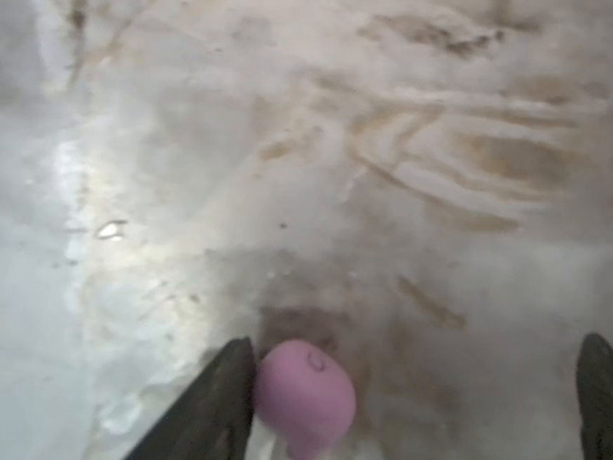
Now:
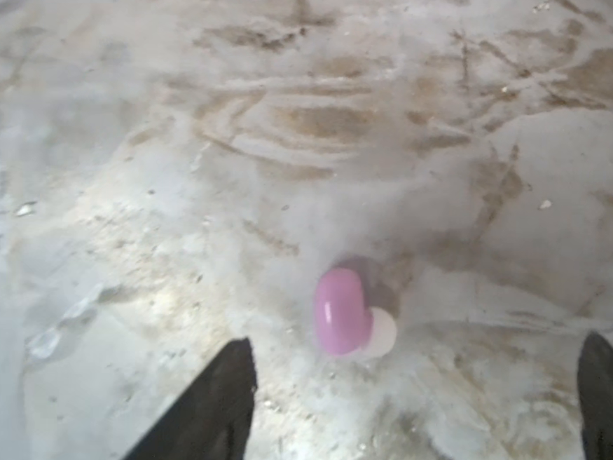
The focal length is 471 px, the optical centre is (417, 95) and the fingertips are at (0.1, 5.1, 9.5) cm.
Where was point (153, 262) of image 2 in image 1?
[276, 319]
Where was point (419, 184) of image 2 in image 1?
out of view
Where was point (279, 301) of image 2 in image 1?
[434, 387]
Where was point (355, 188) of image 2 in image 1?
[544, 249]
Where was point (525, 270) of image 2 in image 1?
out of view
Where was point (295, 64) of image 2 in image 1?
[486, 78]
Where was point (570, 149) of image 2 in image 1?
out of view
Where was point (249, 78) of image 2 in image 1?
[424, 89]
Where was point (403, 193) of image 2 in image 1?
[602, 263]
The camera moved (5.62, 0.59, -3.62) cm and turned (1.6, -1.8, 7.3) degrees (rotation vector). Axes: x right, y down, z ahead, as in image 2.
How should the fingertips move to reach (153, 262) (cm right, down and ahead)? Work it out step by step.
Match in image 1: (276, 319)
Lens distortion: small
With the camera's turn undone = (276, 319) rotated by (-1.6, 1.8, -7.3) degrees = (321, 349)
Shift in x = 321 − 153 = 168 px
Pixels from centre = 321 − 417 = -96 px
Depth = (focal length × move right − pixels from centre × move ahead) / shift = (471 × 5.62 − (-96) × (-3.62)) / 168 = (2647.02 − 347.52) / 168 = 2299.5 / 168 = 13.7 cm
Right of the camera ≈ -7.7 cm
Down from the camera ≈ 4.5 cm
Offset = (right, down, depth) − fingertips = (-7.7, 4.5, 13.7) − (0.1, 5.1, 9.5) = (-7.8, -0.6, 4.2) cm
Between the fingers? no
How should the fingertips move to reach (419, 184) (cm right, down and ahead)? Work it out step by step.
Match in image 1: out of view, so can't triangulate
Depth ≈ 14.6 cm
Right of the camera ≈ 0.1 cm
Down from the camera ≈ 2.6 cm
Offset = (right, down, depth) − fingertips = (0.1, 2.6, 14.6) − (0.1, 5.1, 9.5) = (0.0, -2.5, 5.1) cm
Between the fingers? no
